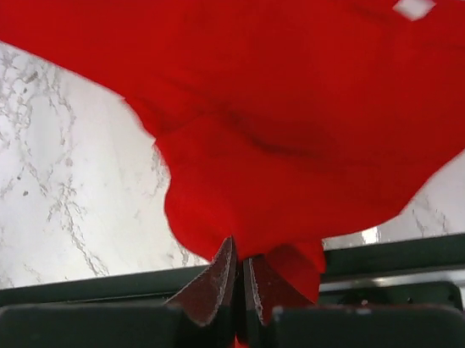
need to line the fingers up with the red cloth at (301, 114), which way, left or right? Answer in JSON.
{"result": "right"}
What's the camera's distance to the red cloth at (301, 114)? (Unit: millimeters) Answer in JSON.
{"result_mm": 335}
